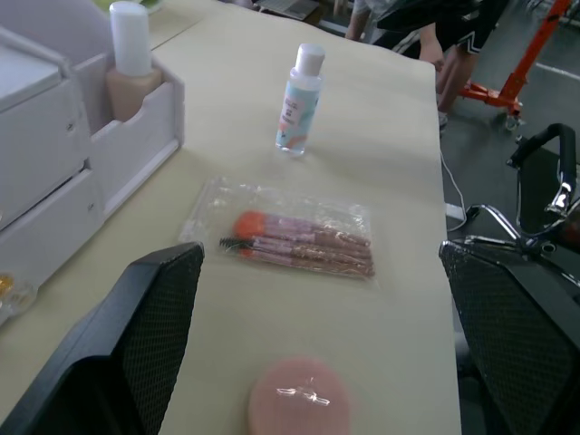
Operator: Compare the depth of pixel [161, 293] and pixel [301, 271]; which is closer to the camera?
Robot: pixel [161, 293]
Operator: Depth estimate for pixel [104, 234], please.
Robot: 25.6 centimeters
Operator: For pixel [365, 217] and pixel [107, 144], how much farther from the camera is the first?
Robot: 8.1 centimeters
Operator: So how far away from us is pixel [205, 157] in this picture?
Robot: 34.1 centimeters
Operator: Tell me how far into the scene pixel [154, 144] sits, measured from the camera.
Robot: 29.6 centimeters
